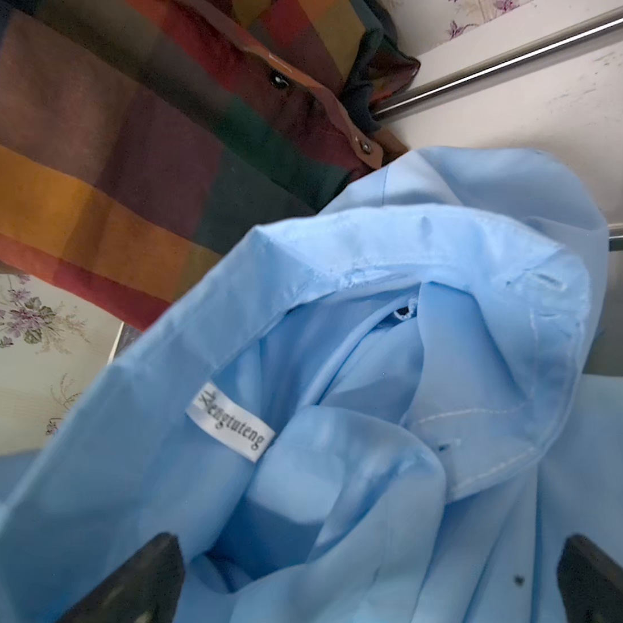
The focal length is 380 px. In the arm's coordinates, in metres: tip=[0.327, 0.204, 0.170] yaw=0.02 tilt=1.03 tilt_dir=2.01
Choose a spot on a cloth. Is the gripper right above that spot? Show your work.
Cloth: pixel (393, 323)
Where the gripper would land: (528, 542)
Error right in the image: about -0.014 m
Error up in the image: about 0.083 m
Image right, in the arm's axes = (cos(yaw), sin(yaw)) = (cos(0.02), sin(0.02)) = (1.000, 0.020)
Image up, in the arm's axes = (-sin(yaw), cos(yaw)) = (-0.020, 1.000)
Move = error right * image right + error up * image up = -0.014 * (1.000, 0.020) + 0.083 * (-0.020, 1.000) = (-0.016, 0.083) m
Goal = tip + move = (0.327, 0.204) + (-0.016, 0.083) = (0.311, 0.287) m
Distance to move = sqrt((-0.016)^2 + 0.083^2) = 0.085 m
Lined up (within 0.02 m)? 0.085 >= 0.02, so no
